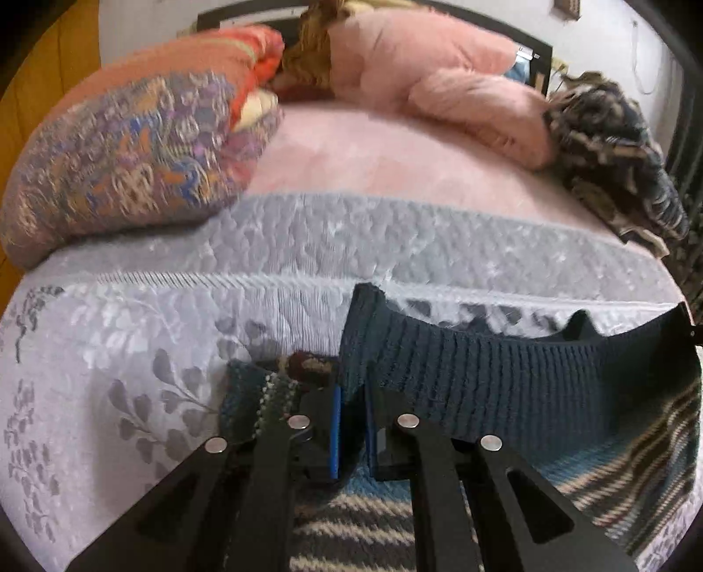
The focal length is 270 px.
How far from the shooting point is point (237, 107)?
0.898 feet

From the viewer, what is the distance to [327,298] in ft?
0.723

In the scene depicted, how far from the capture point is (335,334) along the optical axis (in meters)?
0.201

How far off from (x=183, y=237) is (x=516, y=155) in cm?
63.6

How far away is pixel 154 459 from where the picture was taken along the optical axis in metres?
0.131

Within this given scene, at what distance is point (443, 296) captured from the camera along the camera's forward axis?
230 mm

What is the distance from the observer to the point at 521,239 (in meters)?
0.297

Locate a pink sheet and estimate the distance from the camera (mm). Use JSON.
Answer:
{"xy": [374, 154], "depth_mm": 416}

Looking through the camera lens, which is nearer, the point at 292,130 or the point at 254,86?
the point at 254,86

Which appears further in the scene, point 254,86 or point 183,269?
point 254,86

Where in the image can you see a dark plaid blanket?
(615, 150)

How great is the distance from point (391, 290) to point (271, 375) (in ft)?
0.413

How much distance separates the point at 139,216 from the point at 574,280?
53.1 cm

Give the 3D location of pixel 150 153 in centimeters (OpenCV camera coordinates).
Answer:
(-19.5, -14.1, 17.9)

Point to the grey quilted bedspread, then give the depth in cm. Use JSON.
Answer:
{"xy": [132, 343], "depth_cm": 18.1}

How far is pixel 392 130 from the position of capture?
518 millimetres

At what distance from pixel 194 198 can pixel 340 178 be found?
206 millimetres

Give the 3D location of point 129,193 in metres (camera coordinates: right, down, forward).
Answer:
(-0.232, -0.111, 0.195)

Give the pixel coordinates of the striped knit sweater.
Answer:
[505,396]

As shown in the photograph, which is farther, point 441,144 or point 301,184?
point 441,144

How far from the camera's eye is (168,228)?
271mm
